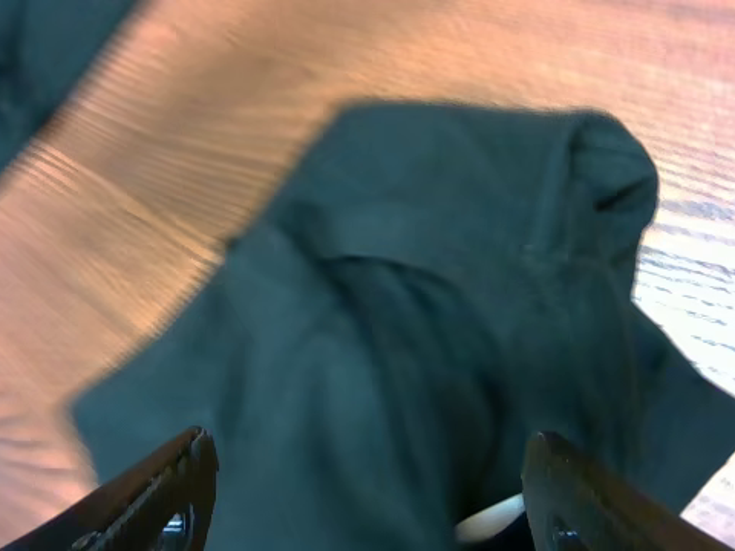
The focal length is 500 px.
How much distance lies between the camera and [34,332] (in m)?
0.342

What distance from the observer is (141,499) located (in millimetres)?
67

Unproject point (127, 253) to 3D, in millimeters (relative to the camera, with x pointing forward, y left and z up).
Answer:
(328, 159, 15)

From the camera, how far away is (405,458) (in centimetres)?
15.6

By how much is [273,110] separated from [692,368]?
26.3 centimetres

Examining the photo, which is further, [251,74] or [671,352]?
[251,74]

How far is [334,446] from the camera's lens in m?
0.162

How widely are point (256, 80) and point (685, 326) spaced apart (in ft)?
0.921

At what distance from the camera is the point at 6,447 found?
0.324 metres

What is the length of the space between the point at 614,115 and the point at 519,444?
16.5 cm

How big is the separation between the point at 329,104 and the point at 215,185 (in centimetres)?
8.9

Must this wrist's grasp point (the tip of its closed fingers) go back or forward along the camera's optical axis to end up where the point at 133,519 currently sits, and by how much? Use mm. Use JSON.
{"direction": "back", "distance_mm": 30}

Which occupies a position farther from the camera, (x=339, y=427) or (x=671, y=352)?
(x=671, y=352)

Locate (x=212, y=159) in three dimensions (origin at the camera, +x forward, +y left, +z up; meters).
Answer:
(0.321, 0.101, 0.075)

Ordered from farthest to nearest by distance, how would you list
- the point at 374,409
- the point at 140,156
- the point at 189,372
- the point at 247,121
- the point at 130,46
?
the point at 130,46 > the point at 140,156 > the point at 247,121 > the point at 189,372 > the point at 374,409

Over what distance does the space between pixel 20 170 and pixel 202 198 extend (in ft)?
0.638

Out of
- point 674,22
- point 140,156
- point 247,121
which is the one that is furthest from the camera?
point 140,156

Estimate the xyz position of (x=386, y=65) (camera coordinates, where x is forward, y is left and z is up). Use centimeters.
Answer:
(29.1, -1.1, 12.4)

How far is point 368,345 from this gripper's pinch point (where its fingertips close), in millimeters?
73

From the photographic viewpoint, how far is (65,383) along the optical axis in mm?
320

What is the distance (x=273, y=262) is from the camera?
191 mm

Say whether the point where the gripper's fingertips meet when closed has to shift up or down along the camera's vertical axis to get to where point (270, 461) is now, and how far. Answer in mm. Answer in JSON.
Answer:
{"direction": "down", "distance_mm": 28}

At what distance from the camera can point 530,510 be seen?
0.299 feet

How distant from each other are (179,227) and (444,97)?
18.1 centimetres

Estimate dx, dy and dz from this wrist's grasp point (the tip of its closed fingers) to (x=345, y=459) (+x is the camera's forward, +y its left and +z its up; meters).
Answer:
(0.065, 0.007, -0.025)

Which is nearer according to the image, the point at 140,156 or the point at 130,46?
the point at 140,156

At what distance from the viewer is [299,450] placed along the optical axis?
165 mm
